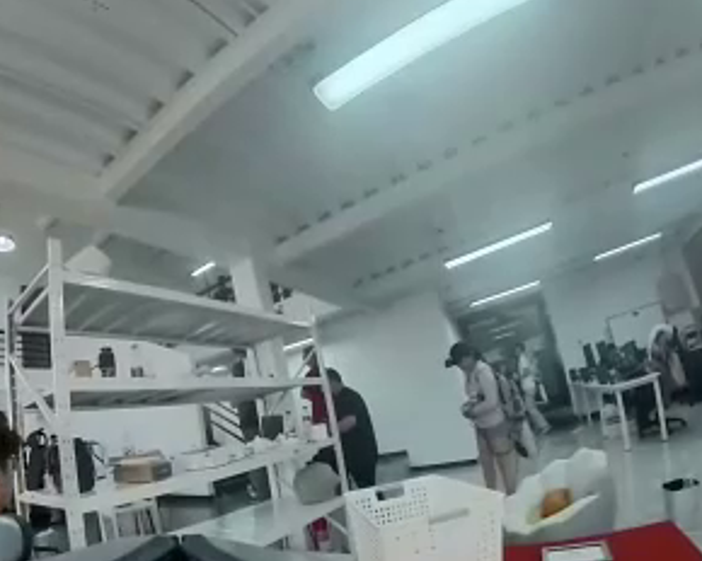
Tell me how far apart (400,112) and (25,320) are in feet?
8.940

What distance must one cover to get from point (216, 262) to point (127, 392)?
2.096 m

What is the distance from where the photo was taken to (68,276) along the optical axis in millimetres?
1120

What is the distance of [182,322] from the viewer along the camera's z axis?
79.38 inches

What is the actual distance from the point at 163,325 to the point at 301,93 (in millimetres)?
1660

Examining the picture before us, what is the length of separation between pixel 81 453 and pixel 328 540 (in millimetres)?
2209

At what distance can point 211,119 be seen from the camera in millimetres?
2154

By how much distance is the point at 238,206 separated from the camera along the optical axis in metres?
3.114

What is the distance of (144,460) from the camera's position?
1153 mm

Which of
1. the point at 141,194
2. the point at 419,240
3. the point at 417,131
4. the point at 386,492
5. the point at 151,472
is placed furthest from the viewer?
the point at 419,240

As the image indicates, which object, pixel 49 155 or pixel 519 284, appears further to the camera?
pixel 519 284

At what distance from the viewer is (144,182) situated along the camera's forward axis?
7.841ft

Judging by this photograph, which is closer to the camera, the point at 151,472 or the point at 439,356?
the point at 151,472

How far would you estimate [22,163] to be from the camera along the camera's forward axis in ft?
5.191

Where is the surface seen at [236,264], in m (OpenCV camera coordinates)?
(-1.040, -0.170, 3.349)

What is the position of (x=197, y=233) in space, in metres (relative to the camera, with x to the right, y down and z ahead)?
(-1.203, -0.423, 2.833)

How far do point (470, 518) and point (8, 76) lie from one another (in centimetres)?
245.1

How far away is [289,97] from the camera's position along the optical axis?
225.0 centimetres

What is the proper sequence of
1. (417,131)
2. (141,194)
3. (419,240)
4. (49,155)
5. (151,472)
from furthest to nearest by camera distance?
1. (419,240)
2. (417,131)
3. (141,194)
4. (49,155)
5. (151,472)

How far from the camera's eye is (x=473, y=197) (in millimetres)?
4209

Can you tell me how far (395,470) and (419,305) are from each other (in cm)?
273.4

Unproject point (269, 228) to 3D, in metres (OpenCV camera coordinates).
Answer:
(-0.761, -0.524, 3.617)
